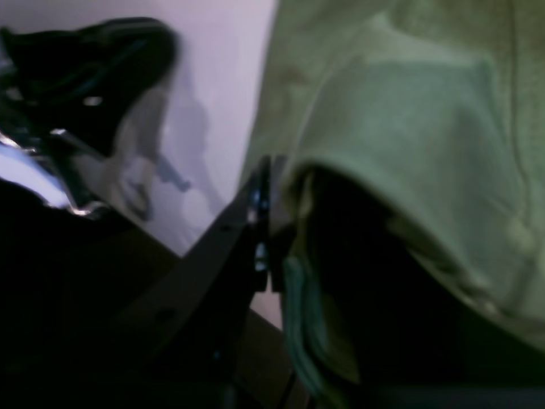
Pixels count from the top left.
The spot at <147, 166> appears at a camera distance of 28 cm.
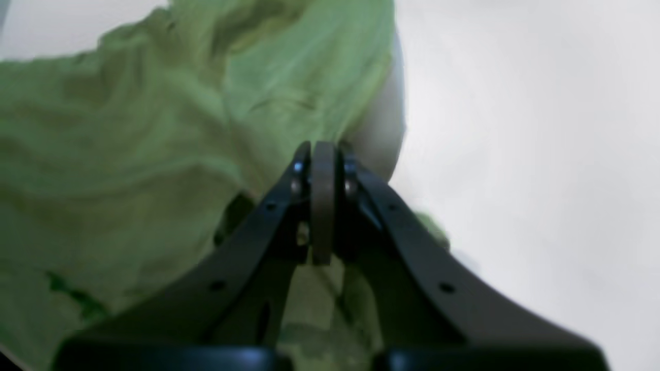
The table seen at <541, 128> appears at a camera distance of 17 cm.
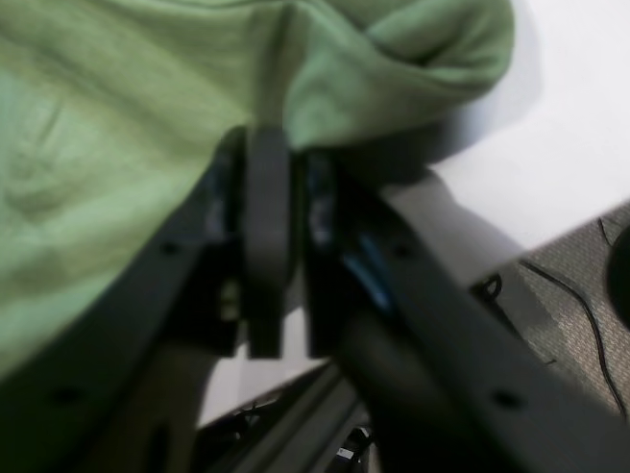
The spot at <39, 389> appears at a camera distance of 6 cm.
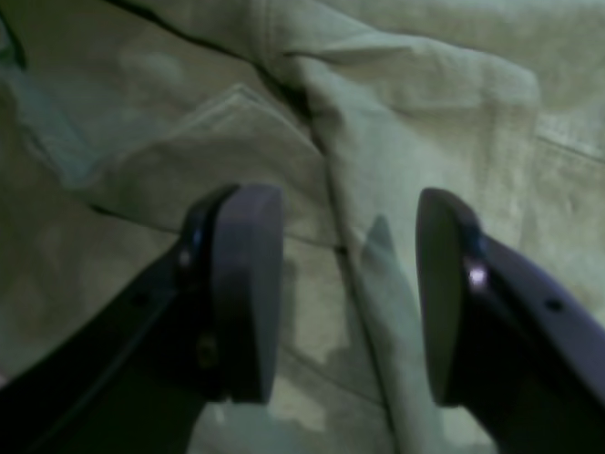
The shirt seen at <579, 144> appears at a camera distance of 14 cm.
